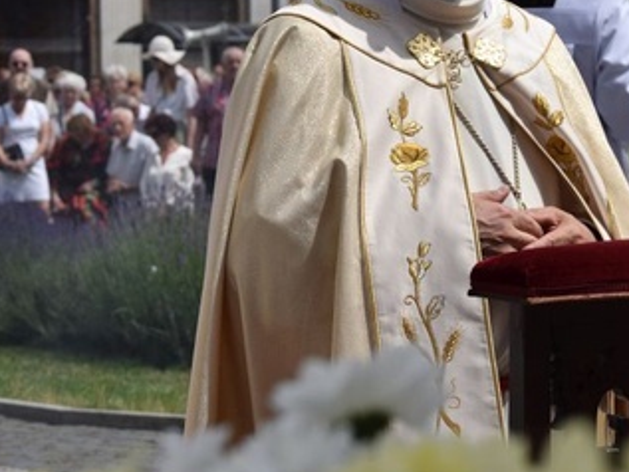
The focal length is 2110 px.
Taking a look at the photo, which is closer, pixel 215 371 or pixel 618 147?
pixel 215 371

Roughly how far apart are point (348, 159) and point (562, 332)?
0.63m

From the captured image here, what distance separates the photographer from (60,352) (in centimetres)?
1377

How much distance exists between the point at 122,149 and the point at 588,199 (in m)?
12.2

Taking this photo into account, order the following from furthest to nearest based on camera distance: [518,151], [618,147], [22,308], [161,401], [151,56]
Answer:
[151,56]
[22,308]
[161,401]
[618,147]
[518,151]

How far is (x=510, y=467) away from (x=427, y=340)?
2.99 meters

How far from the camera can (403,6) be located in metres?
4.38

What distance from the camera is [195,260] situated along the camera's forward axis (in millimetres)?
12911

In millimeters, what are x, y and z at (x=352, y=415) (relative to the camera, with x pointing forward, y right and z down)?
(1444, 26, 122)

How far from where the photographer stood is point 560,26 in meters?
6.48

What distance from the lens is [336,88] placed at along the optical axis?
165 inches

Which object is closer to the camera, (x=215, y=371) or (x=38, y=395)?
(x=215, y=371)

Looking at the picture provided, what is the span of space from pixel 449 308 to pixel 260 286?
1.32ft

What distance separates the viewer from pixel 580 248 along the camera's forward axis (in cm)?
366

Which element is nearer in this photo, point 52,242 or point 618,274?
point 618,274

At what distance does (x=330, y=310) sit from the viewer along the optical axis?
411 centimetres

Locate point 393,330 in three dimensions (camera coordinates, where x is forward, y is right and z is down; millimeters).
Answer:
(4115, 154, 183)

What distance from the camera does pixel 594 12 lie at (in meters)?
6.45

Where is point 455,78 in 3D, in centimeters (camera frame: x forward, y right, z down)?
(437, 29, -33)

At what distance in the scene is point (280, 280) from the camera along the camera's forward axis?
4.08m

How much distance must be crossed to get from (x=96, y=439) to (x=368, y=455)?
8.96 meters

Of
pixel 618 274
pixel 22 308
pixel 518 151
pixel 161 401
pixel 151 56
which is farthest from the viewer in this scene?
pixel 151 56

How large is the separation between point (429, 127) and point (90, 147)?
42.6ft
